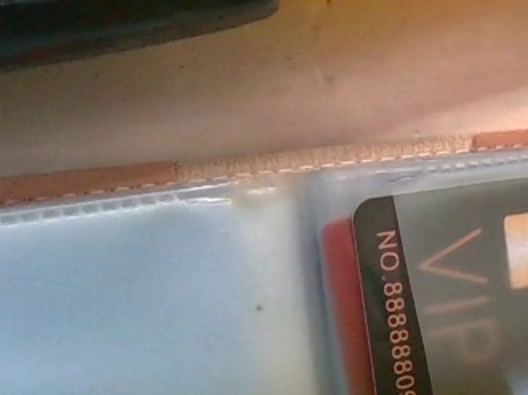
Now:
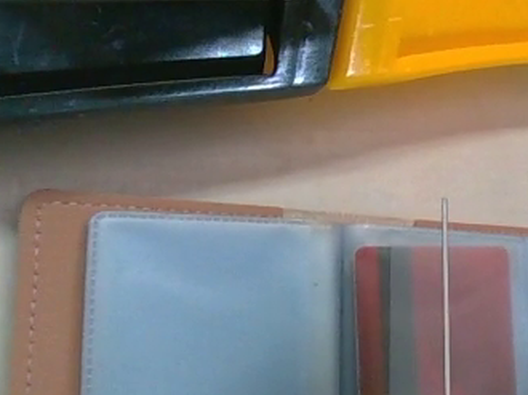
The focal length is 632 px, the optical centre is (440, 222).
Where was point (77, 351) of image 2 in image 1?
out of view
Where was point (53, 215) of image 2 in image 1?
out of view
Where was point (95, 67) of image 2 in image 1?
out of view
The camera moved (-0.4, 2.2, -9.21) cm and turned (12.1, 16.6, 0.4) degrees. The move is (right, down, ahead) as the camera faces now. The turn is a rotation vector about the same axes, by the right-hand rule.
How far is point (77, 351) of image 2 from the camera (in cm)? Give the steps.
Same point in image 1: out of view, so can't triangulate
Estimated depth ≈ 13.9 cm
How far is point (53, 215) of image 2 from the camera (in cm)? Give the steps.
Same point in image 1: out of view, so can't triangulate
Estimated depth ≈ 13.9 cm
